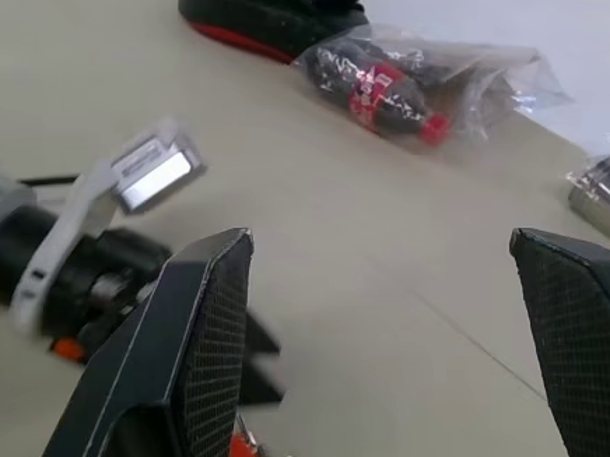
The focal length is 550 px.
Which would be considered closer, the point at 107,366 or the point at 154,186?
the point at 107,366

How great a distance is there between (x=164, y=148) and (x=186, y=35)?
0.463m

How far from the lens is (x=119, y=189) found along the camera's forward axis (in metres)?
0.242

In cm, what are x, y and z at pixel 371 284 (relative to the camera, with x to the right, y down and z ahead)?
(4.6, 3.9, 38.6)

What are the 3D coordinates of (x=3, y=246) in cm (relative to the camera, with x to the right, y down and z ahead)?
(-12.6, 0.8, 23.1)

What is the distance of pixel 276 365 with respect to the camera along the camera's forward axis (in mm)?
303

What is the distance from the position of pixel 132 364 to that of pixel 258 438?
22.1cm

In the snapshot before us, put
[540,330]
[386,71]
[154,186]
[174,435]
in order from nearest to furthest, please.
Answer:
1. [174,435]
2. [540,330]
3. [154,186]
4. [386,71]

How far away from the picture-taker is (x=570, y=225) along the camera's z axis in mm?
531

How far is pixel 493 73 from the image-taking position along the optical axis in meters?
0.579

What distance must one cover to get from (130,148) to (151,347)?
0.647ft

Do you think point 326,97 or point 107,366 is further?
point 326,97

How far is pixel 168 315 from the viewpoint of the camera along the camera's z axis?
70 millimetres

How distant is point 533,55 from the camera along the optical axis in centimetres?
62.0

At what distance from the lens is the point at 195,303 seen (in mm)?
71

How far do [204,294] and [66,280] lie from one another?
0.174m

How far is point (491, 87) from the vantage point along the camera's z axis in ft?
2.012

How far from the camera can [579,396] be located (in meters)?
0.077

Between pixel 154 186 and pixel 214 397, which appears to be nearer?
pixel 214 397

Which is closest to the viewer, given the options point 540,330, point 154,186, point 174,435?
point 174,435

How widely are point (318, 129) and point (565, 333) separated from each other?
0.493m

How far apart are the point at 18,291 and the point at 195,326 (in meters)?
0.184

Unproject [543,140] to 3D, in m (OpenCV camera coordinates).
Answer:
(0.291, -0.108, 0.671)
